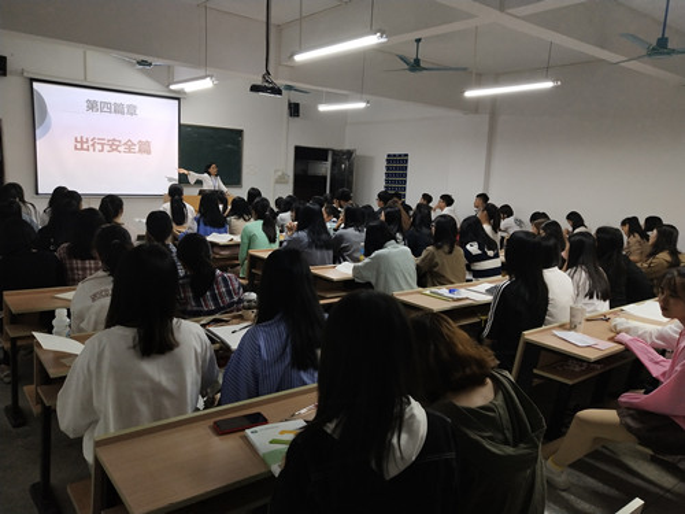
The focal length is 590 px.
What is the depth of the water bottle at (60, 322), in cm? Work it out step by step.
Opposite edges: (60, 308), (60, 336)
True size ≈ 11.8 cm
Size in the image = 336 - 308 = 28 px
Distance from the camera = focal length * true size / size in the image = 590 * 11.8 / 28 = 248.6 cm
